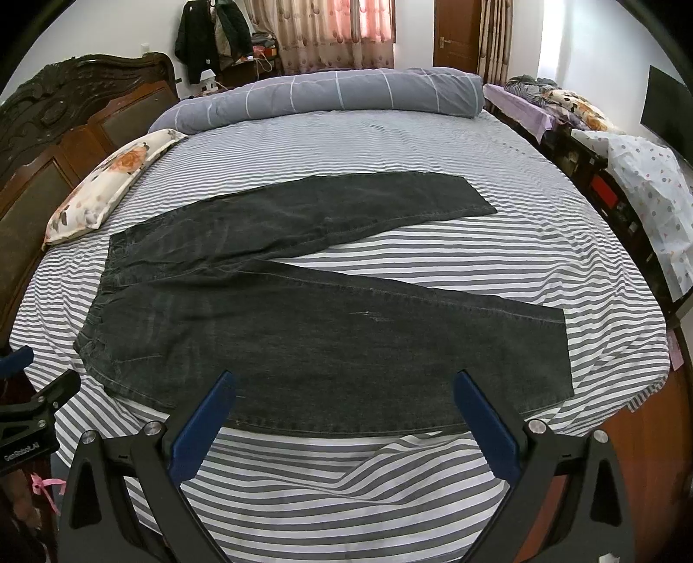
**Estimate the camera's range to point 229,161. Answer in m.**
0.638 m

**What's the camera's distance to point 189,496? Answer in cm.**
21.1 cm

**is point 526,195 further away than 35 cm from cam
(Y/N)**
Y

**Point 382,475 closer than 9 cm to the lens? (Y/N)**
N

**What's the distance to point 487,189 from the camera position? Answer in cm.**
51.2 cm

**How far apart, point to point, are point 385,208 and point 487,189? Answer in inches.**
10.8 in

